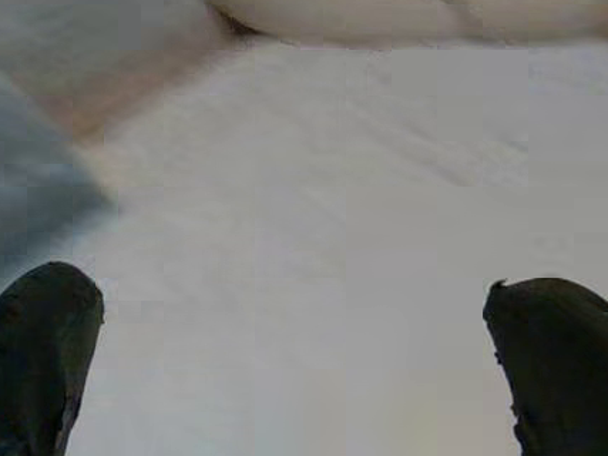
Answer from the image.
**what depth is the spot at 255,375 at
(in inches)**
Approx. 15.2 inches.

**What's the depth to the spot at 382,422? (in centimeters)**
Approx. 35.5 centimeters.

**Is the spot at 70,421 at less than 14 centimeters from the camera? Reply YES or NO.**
YES.

